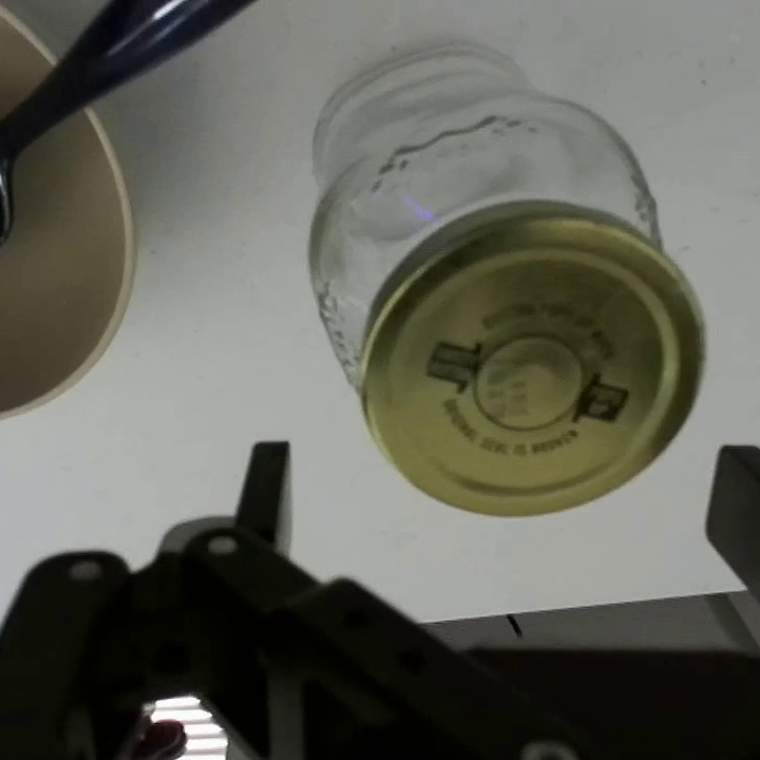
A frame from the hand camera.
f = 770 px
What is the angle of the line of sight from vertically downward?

30 deg

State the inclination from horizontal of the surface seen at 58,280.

47 deg

